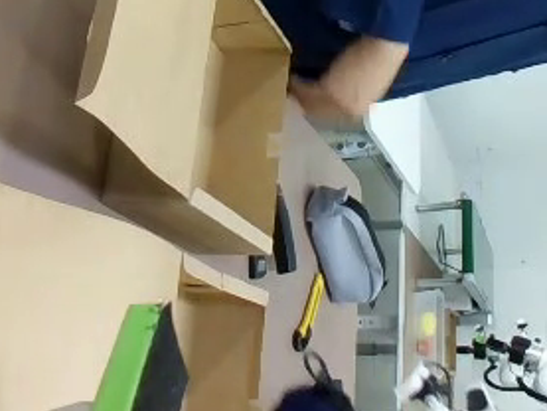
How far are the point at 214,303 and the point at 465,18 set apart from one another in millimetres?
461

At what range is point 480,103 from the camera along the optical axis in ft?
11.935

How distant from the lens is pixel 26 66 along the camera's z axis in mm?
510

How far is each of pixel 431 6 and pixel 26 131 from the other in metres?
0.534

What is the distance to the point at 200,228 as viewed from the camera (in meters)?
0.649

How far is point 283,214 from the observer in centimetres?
95.2

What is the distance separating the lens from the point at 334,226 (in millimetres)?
1064

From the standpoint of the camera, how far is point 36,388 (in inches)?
15.53

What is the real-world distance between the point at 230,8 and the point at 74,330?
1.364 feet

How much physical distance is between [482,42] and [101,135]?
51.8cm

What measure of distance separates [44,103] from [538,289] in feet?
10.547

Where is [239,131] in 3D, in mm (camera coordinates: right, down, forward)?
(-36, -78, 760)

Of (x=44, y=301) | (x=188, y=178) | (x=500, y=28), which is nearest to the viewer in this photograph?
(x=44, y=301)

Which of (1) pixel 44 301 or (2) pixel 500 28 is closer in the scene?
(1) pixel 44 301

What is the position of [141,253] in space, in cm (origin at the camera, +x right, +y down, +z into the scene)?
(-9.4, 3.5, 50.3)

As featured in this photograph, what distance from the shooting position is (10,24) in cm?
49.2

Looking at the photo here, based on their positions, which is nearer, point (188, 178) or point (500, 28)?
point (188, 178)

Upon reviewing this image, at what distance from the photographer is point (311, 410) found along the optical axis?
769mm

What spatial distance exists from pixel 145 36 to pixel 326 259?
0.686 meters

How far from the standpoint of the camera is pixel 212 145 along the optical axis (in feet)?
2.516

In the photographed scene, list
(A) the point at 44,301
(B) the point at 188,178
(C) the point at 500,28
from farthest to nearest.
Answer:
1. (C) the point at 500,28
2. (B) the point at 188,178
3. (A) the point at 44,301

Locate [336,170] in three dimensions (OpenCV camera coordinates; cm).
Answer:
(10.9, -5.9, 123.8)
